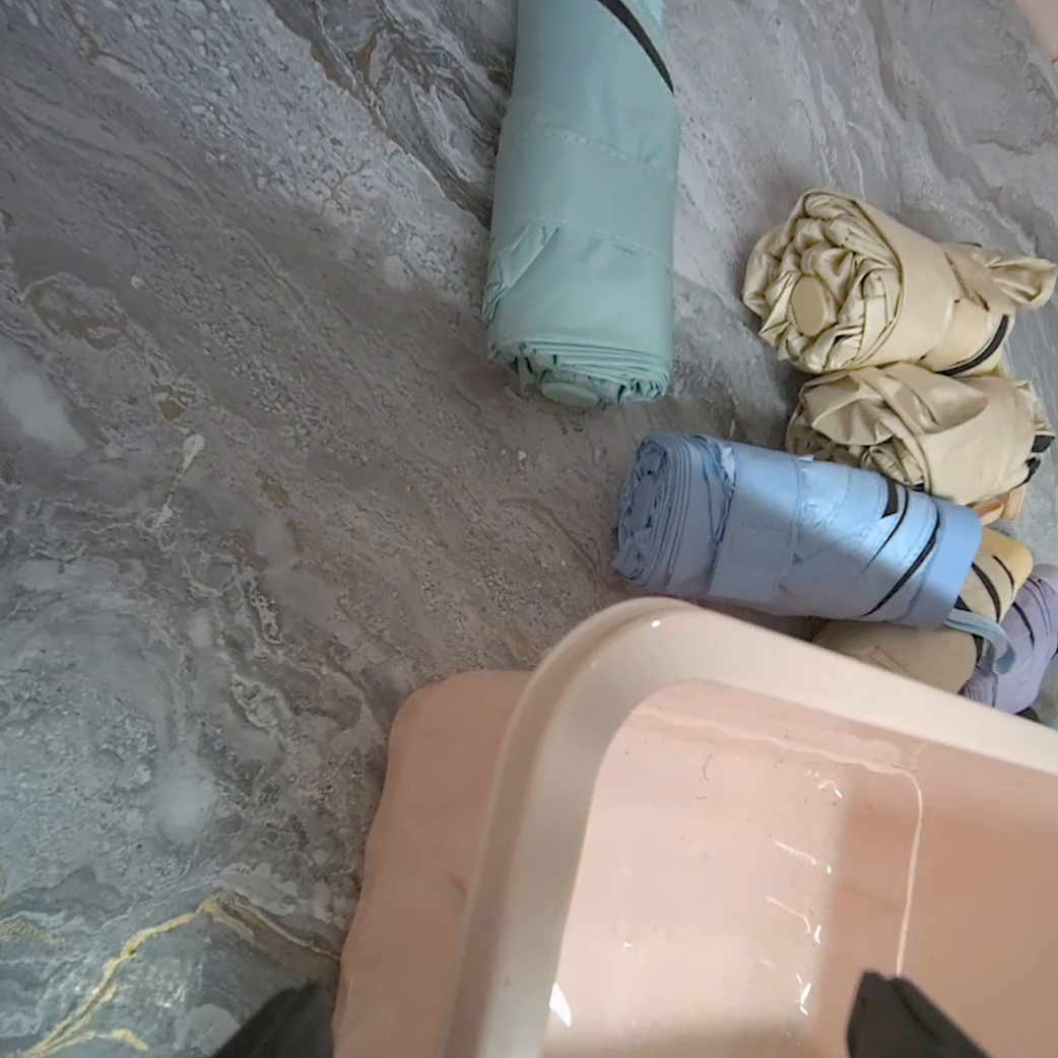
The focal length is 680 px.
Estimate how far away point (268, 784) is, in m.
0.212
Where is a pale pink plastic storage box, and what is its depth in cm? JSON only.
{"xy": [701, 820], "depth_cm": 28.7}
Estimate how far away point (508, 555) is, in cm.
25.4
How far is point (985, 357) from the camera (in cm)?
34.7
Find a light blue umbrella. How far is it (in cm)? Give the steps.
Position in the image: (579, 317)
Opposite edges: (494, 198), (674, 203)
Apparent size = √((674 - 494)² + (203 - 198)²) = 180 px
True size ≈ 6.4 cm
Distance = focal length × true size / apparent size = 680 × 6.4 / 180 = 24.2 cm
